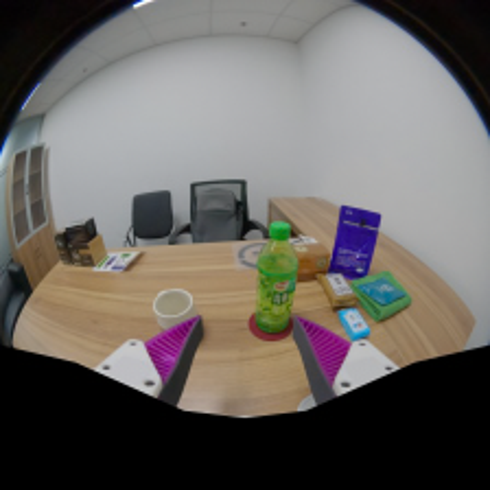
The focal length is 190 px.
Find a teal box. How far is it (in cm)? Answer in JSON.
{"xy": [381, 296], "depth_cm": 34.5}
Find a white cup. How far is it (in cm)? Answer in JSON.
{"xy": [171, 307], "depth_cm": 33.9}
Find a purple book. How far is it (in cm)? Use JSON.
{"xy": [359, 235], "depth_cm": 44.2}
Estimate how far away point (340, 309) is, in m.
0.375
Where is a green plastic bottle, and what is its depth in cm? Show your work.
Location: (276, 278)
Opposite edges: (258, 277), (295, 278)
Size in pixels = √((295 - 258)² + (278 - 277)²) = 37 px
True size ≈ 5.8 cm
Distance from the camera = focal length · true size / size in pixels = 190 · 5.8 / 37 = 29.8 cm
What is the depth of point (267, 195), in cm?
174.1
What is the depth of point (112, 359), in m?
0.064
